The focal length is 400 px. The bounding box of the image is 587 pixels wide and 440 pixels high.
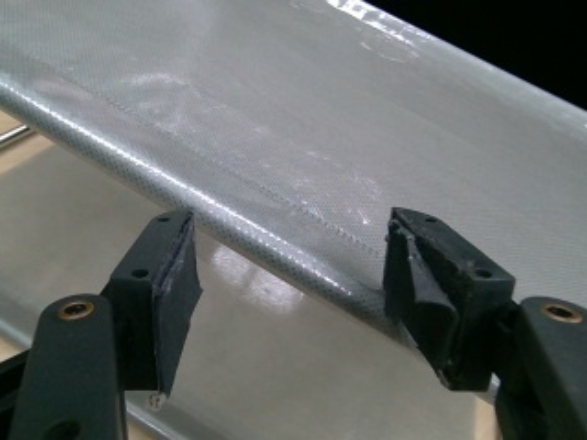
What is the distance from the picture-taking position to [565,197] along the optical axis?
229mm

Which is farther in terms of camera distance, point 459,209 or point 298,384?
point 298,384

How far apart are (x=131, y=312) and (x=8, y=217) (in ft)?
0.93

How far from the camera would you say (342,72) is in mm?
243

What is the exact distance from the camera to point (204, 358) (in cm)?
26.7

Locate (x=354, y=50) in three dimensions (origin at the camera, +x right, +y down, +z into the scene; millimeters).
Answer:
(40, -112, 266)

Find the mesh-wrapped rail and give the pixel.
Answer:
(274, 248)

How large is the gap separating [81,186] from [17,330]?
13.7 centimetres

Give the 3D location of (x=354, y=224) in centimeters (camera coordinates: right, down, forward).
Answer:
(2.4, 0.2, 16.3)

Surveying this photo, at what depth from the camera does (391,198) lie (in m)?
0.18

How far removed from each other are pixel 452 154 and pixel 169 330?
19.1cm

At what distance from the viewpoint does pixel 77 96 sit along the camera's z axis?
0.401 feet

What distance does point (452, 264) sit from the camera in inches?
3.14

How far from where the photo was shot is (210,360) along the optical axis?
0.27 meters

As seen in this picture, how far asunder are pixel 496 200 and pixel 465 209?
0.079 feet

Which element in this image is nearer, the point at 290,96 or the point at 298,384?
the point at 290,96

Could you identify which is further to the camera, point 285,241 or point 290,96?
point 290,96

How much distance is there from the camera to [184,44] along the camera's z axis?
207mm
